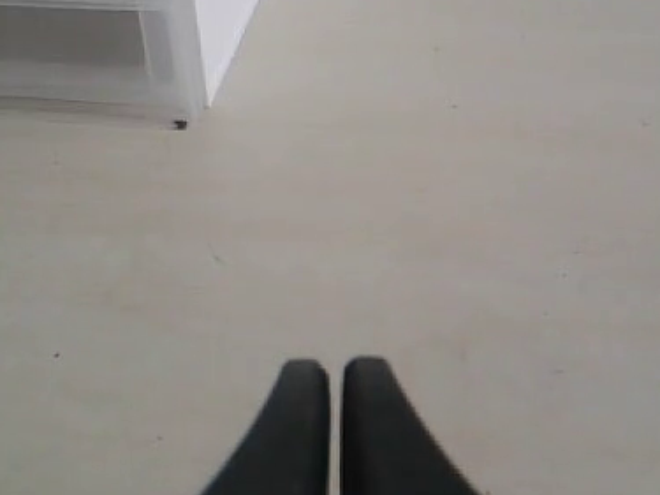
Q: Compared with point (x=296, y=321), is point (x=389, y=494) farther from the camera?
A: No.
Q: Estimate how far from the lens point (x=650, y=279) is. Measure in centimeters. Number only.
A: 37.8
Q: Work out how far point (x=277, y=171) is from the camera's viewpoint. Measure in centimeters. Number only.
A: 44.6
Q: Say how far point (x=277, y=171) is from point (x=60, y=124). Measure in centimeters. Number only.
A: 13.3
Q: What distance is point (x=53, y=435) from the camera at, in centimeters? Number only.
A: 32.6
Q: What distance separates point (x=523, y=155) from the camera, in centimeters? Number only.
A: 45.0
